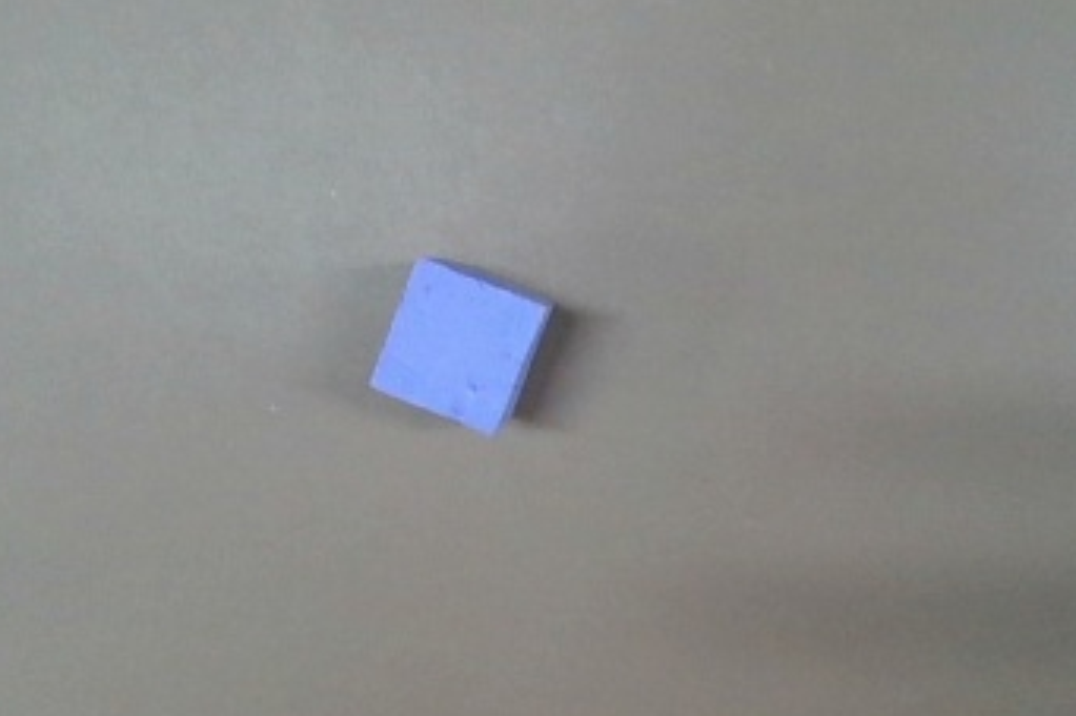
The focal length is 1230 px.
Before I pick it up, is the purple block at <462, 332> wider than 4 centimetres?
yes
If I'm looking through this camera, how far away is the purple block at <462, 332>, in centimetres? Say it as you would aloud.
fifty-two centimetres
